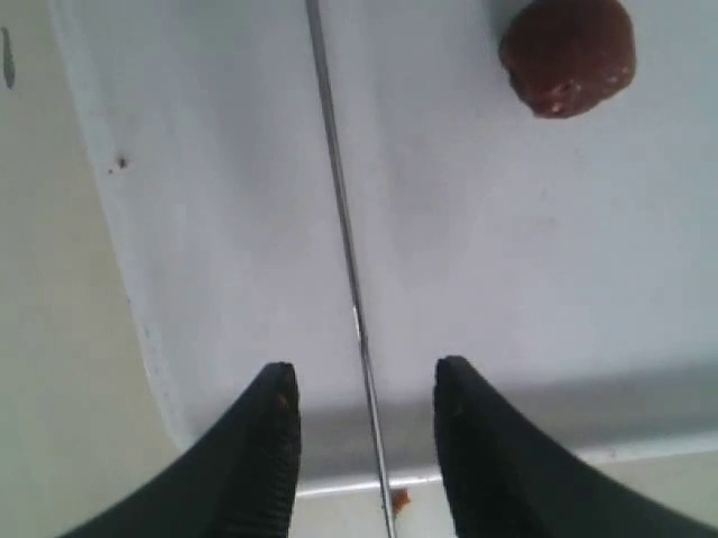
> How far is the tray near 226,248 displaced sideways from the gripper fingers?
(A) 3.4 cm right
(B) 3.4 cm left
(B)
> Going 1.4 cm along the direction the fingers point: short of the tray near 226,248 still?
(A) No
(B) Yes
(B)
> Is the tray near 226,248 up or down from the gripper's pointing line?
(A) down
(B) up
(B)
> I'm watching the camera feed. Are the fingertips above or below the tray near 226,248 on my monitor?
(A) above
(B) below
(B)
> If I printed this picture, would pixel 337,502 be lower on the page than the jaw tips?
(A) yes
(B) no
(A)
